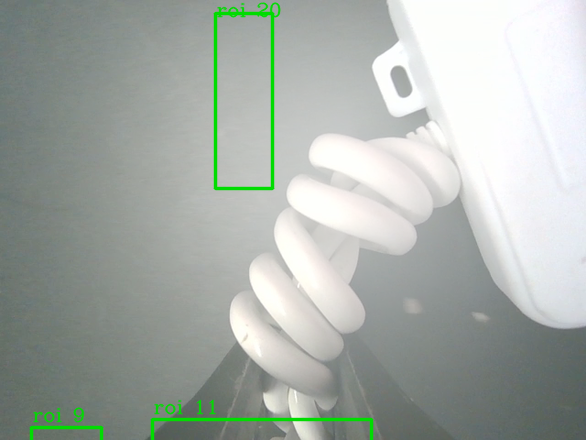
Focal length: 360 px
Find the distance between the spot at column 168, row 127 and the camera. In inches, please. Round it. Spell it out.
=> four inches
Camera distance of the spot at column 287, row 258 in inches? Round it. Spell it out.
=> three inches
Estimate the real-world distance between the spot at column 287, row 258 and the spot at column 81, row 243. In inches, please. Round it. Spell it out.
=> four inches
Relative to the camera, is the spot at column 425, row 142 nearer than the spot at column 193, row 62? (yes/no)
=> yes
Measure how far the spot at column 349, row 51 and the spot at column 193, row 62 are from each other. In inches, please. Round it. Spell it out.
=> two inches
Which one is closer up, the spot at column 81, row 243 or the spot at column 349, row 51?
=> the spot at column 349, row 51
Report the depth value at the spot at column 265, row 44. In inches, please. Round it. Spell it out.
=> four inches
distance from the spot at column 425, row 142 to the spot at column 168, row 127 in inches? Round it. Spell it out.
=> three inches
